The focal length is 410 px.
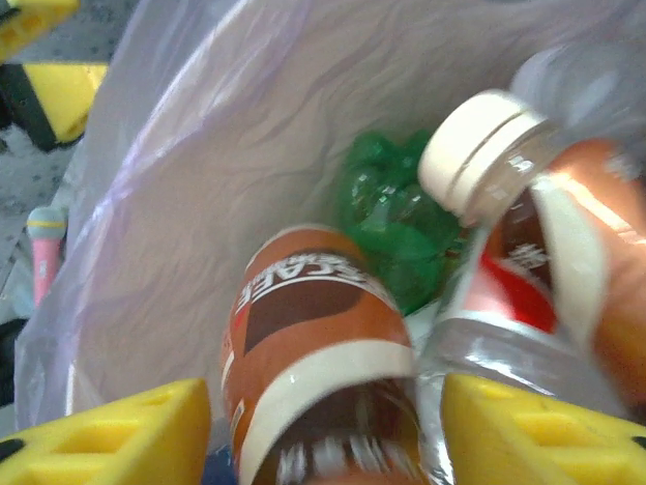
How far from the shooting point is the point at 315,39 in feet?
0.420

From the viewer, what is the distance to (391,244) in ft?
0.533

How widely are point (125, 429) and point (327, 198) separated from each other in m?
0.141

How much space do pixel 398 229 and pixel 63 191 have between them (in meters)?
0.675

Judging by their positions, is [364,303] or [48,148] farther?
[48,148]

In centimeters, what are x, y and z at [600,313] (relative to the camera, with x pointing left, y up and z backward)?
(-5.7, -1.5, -8.2)

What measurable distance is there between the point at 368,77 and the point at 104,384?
143mm

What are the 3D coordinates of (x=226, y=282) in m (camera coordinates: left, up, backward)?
(0.044, -0.018, -0.182)

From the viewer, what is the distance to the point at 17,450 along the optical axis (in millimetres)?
61

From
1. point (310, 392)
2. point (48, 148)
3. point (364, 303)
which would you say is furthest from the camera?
point (48, 148)

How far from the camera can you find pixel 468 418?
0.255 feet

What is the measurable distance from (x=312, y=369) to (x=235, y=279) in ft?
0.344

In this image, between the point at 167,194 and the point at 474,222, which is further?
the point at 167,194

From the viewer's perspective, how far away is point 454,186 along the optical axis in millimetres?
105

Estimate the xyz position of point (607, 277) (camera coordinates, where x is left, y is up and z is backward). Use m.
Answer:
(-0.057, -0.007, -0.080)

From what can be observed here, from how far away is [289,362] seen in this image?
0.094 meters

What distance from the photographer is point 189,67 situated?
120 millimetres

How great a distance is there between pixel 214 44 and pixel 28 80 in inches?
9.71

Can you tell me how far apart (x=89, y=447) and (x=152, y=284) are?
0.081 m

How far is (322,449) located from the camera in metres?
0.077

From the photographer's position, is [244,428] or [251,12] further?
[251,12]

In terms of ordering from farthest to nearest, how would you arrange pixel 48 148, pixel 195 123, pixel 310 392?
pixel 48 148 > pixel 195 123 > pixel 310 392

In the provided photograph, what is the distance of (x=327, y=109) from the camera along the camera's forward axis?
15.9cm
